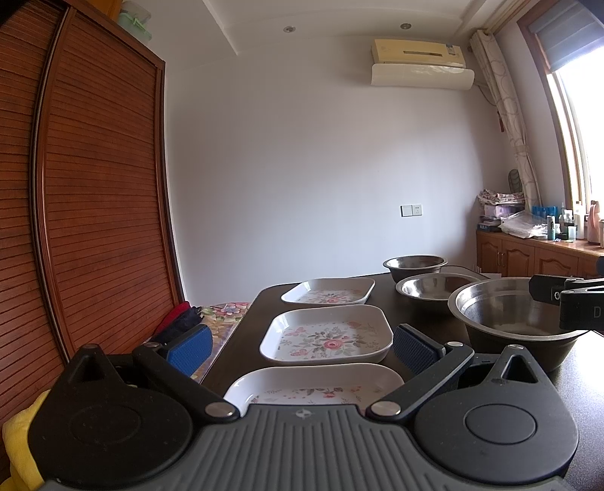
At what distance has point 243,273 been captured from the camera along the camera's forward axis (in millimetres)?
2071

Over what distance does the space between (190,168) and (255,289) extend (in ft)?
3.49

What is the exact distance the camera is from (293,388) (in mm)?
233

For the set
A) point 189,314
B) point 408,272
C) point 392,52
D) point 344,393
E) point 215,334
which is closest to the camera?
point 344,393

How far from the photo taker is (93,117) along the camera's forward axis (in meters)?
0.64

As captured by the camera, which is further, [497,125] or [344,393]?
[497,125]

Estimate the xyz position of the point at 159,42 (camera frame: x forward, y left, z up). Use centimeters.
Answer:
(135.5, 105.5, 158.4)

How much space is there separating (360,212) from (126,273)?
154.6 centimetres

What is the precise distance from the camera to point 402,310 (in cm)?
38.6

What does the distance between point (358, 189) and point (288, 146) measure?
1.919ft

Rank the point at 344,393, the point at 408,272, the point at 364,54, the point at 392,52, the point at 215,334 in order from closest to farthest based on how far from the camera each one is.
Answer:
1. the point at 344,393
2. the point at 408,272
3. the point at 215,334
4. the point at 392,52
5. the point at 364,54

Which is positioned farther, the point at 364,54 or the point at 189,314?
the point at 364,54

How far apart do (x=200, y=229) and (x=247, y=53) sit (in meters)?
1.48

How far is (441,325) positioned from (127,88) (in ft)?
4.12

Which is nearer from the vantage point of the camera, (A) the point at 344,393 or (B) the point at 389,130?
(A) the point at 344,393

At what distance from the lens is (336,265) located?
201.0 centimetres

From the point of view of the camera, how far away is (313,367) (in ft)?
0.76

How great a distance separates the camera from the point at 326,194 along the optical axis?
6.345ft

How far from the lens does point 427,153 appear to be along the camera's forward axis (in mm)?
1822

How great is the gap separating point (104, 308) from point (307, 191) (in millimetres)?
1530

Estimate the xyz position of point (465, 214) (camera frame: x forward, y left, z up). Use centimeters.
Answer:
(187.1, -122.3, 35.3)

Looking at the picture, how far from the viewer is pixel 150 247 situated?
1017mm

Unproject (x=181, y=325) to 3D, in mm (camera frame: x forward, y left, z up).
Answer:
(1020, 493, -257)
